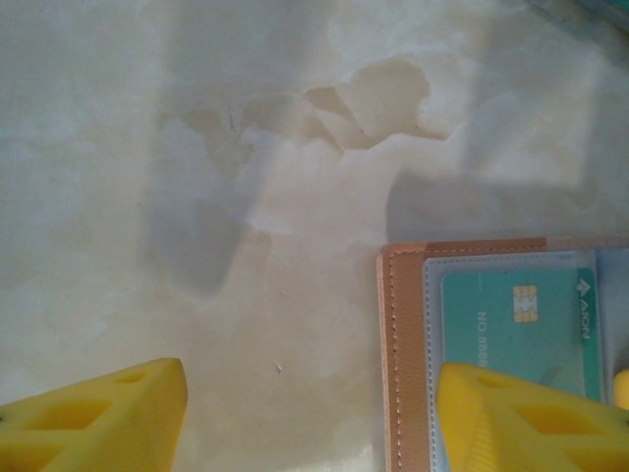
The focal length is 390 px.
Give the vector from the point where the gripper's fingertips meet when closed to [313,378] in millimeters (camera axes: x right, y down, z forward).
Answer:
(1, 6, 17)

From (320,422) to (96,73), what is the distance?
11.6 centimetres

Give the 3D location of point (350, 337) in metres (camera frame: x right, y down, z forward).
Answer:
(0.012, 0.029, 0.114)

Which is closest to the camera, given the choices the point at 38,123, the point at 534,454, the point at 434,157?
the point at 534,454

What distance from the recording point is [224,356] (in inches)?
4.21

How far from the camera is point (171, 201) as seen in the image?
0.107 meters

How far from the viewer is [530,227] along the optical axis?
0.127 metres

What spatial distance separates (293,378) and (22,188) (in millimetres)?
89

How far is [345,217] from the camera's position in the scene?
4.56 inches

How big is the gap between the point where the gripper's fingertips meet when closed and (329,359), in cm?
1.9

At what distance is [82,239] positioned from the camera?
10.2 centimetres

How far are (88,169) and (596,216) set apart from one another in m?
0.162

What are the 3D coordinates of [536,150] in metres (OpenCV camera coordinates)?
(0.077, -0.030, 0.129)

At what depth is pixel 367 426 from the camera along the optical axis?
113 millimetres

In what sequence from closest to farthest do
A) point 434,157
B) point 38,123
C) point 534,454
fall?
point 534,454
point 38,123
point 434,157

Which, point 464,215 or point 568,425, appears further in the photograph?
point 464,215

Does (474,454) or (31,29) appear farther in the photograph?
(31,29)

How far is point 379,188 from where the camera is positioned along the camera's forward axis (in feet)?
0.388

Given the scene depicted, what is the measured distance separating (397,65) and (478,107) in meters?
0.030

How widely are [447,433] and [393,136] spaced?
0.272 feet

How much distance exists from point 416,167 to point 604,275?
0.072 metres

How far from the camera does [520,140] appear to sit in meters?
0.128

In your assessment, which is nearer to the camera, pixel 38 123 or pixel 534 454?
pixel 534 454

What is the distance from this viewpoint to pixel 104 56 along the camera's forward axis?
0.106 m

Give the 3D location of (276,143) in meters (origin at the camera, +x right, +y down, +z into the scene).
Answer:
(-0.009, -0.028, 0.113)

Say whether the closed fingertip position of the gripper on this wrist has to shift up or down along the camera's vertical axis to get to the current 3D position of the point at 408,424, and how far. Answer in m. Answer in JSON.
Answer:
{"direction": "down", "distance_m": 0.018}

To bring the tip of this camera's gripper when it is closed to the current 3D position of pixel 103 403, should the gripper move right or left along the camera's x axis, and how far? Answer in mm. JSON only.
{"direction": "left", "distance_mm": 38}
